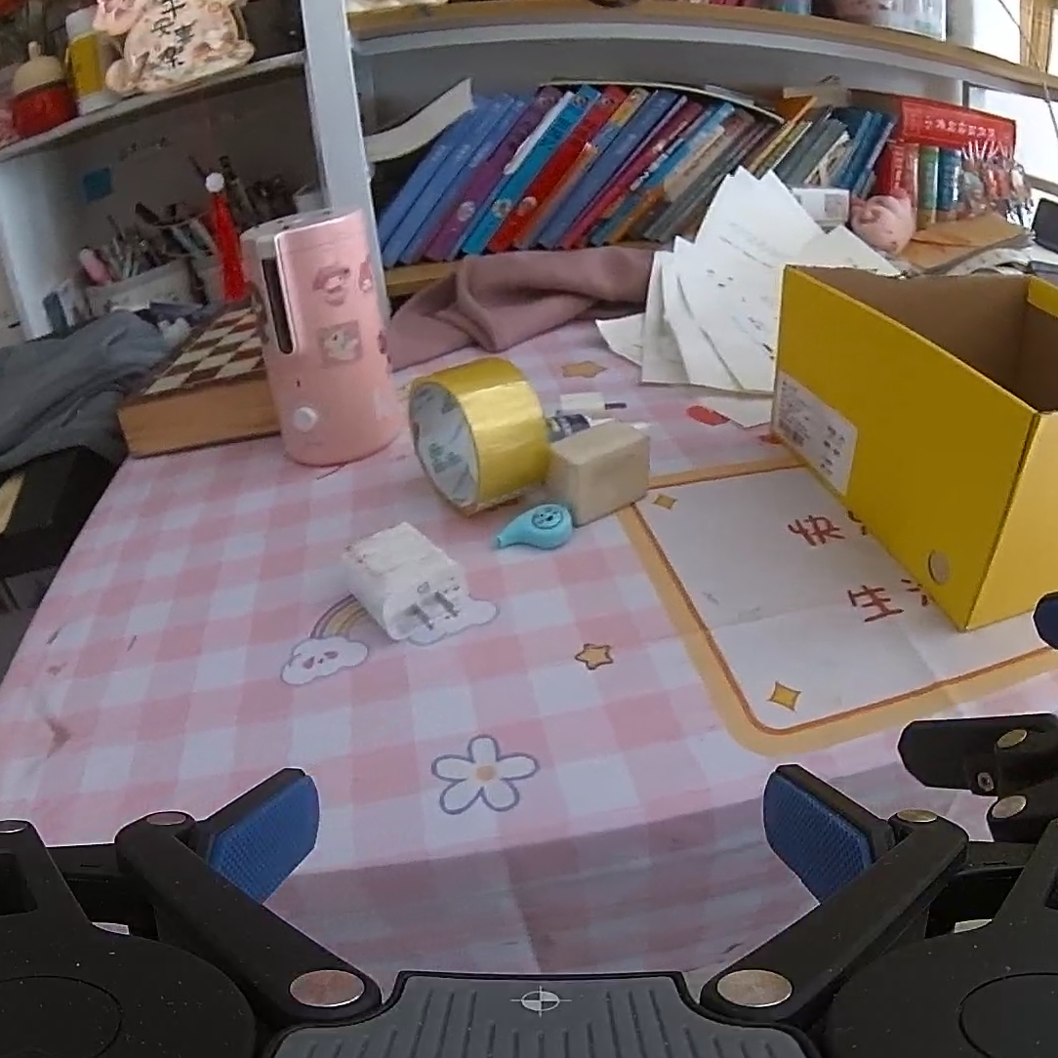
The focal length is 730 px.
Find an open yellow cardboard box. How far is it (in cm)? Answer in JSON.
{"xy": [1000, 434], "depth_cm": 25.8}
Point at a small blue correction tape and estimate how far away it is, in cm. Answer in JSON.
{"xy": [535, 527], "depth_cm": 37.6}
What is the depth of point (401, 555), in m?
0.337
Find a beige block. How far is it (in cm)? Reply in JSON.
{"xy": [598, 471], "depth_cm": 37.9}
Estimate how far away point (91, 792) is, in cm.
26.6
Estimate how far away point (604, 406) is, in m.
0.454
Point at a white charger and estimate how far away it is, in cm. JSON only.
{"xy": [408, 590], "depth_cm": 32.1}
